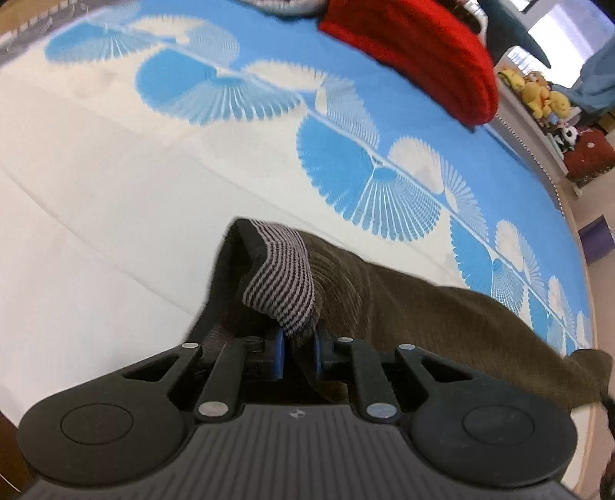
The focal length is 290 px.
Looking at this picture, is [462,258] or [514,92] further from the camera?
[514,92]

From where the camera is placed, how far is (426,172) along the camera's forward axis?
0.46m

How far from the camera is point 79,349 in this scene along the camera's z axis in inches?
7.07

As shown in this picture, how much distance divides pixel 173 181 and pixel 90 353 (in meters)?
0.19

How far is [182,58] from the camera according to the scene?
372 mm

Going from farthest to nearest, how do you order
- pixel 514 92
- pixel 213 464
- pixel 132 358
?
pixel 514 92 → pixel 132 358 → pixel 213 464

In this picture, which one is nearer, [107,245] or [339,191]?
[107,245]

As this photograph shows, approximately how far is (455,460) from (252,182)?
0.31 meters

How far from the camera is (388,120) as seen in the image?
489mm

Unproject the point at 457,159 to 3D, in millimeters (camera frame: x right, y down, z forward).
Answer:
(364, -218, 549)

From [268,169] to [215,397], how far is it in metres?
0.30

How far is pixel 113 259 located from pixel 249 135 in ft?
0.73

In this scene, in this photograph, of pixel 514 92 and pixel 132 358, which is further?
pixel 514 92

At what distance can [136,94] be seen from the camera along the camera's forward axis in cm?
30.7

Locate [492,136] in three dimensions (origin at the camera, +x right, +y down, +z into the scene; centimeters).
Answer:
(70.0, -42.6, 78.2)

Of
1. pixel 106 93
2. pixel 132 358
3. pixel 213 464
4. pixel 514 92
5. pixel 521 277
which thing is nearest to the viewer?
pixel 213 464

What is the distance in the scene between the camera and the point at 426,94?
25.89 inches

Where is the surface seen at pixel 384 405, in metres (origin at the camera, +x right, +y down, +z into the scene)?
(0.022, 0.037, 0.061)

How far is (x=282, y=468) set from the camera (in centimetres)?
4.3

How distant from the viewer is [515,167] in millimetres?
764

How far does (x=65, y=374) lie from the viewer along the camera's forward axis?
165 mm

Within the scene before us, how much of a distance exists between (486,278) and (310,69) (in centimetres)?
50.5

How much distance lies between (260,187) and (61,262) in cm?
22.7
